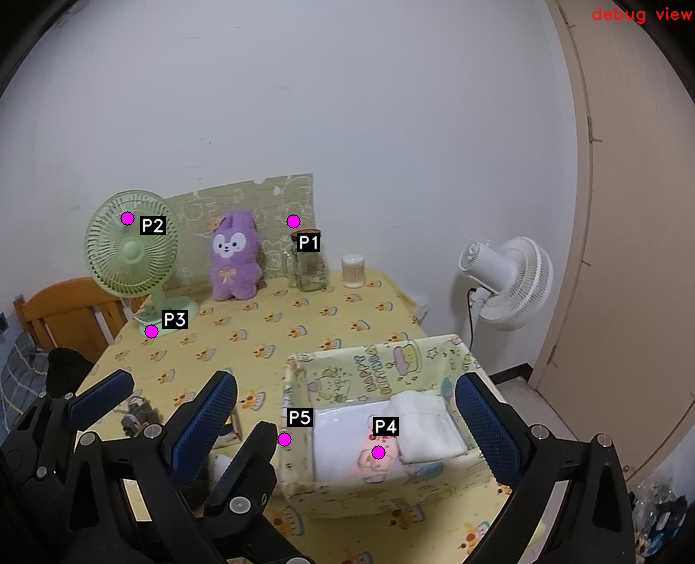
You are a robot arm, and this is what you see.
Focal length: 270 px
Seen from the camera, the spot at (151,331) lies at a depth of 49.2 cm.
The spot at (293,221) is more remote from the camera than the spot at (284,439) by 50.2 cm.
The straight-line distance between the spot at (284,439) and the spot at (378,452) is 11.6 cm.
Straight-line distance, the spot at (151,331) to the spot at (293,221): 46.1 cm.
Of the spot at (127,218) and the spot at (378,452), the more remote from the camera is the spot at (127,218).
